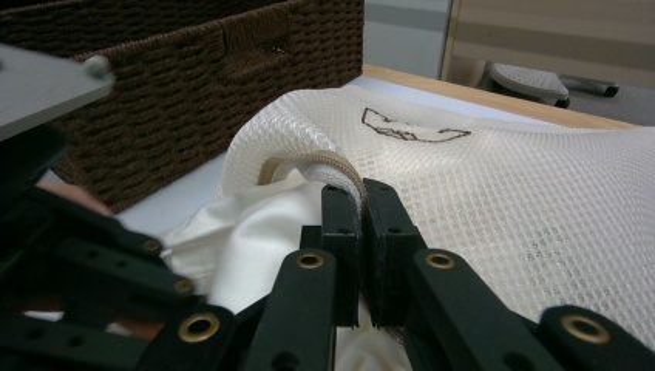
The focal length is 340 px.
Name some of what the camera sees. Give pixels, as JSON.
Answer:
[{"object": "mesh bag", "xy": [502, 194]}]

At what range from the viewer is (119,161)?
26.3 centimetres

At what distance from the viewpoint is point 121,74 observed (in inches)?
9.50

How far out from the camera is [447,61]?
135.7cm

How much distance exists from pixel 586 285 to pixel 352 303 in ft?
0.32

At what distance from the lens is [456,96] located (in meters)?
0.43

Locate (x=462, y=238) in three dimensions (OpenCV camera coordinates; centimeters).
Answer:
(5.4, 2.1, 13.4)

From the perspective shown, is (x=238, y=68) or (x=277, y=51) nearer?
(x=238, y=68)

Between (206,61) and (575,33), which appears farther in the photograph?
(575,33)

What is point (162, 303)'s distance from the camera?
12.8 centimetres

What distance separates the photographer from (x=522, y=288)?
0.12 metres

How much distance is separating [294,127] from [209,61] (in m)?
0.19

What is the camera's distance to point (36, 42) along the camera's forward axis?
391mm

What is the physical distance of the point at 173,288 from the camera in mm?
128

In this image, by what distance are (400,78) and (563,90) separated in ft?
4.65

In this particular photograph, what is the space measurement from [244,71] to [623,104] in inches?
72.33

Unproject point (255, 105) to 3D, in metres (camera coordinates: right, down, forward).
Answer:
(-0.074, -0.082, 0.348)

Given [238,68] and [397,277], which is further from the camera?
[238,68]
